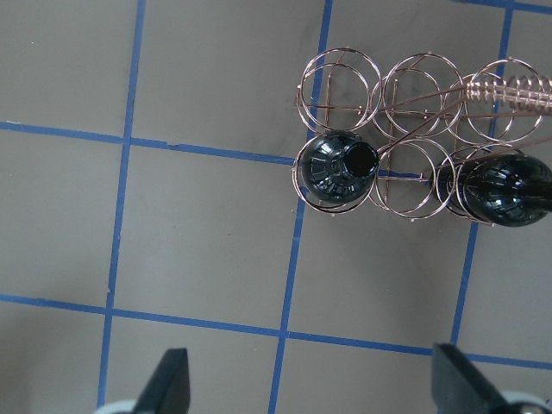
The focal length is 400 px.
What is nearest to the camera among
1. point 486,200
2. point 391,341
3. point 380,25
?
point 486,200

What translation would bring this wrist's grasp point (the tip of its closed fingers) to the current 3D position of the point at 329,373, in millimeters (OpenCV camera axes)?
(58, 179, 401)

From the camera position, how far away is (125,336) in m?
0.558

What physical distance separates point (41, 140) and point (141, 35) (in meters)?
0.195

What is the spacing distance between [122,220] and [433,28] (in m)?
0.488

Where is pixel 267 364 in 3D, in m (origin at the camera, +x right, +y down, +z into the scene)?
(-0.019, 0.225, 0.560)

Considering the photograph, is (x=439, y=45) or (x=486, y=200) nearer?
(x=486, y=200)

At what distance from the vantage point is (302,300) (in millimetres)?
552

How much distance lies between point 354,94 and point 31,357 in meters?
0.580

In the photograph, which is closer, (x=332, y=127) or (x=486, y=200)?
(x=486, y=200)

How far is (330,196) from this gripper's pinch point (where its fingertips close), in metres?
0.233

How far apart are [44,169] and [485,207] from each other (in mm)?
543

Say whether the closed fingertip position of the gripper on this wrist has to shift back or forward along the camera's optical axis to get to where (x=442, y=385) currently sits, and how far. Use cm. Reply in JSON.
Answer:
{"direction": "back", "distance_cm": 2.4}

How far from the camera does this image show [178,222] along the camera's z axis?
544mm

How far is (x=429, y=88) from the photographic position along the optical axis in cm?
52.8

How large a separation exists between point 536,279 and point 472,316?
10.1 cm

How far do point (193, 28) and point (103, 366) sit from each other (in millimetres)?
482

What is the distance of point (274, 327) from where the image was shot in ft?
1.821

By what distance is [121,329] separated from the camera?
0.557 metres

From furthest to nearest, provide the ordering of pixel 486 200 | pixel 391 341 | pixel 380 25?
pixel 391 341, pixel 380 25, pixel 486 200

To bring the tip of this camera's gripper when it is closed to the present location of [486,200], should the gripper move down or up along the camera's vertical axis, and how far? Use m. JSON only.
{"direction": "up", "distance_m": 0.064}

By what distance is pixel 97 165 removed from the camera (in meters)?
0.538

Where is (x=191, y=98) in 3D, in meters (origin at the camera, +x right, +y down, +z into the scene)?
(-0.118, -0.140, 0.530)

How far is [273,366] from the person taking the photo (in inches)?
22.05

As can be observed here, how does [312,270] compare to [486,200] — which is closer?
[486,200]

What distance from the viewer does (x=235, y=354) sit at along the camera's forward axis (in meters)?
0.559

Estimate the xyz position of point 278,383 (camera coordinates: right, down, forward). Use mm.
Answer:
(-4, 253, 562)
